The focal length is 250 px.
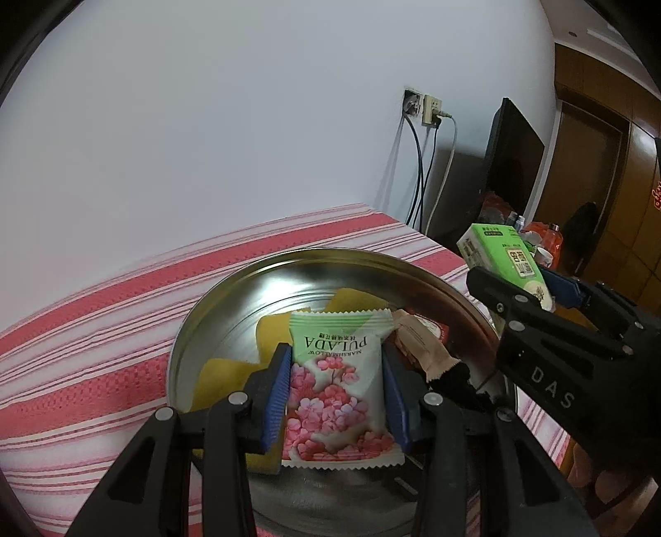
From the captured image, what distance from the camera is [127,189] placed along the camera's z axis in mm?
267

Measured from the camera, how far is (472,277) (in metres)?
0.15

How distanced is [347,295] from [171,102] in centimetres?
36.6

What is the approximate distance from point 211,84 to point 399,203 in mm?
597

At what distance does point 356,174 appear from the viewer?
55.6cm

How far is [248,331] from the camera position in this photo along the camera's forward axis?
23.3 cm

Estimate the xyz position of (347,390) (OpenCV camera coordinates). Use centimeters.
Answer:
(0.6, 4.9, 10.6)

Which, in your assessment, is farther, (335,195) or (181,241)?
(335,195)

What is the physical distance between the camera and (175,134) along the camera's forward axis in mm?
277

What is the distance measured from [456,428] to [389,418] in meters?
0.03

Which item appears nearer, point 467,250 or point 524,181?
point 467,250

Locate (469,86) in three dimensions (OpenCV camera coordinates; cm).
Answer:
(49.5, -70.3, 61.7)

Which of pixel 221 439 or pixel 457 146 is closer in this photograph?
pixel 221 439

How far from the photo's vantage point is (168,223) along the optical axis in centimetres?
34.8

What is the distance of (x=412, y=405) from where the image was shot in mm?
76

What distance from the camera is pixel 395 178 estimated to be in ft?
2.12

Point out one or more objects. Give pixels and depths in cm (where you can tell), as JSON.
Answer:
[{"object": "tissue pack", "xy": [502, 256], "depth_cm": 14.5}, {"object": "tan wrapper", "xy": [422, 347]}, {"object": "round metal tray", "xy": [231, 289], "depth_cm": 23.1}]

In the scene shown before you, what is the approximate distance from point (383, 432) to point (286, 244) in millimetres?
351
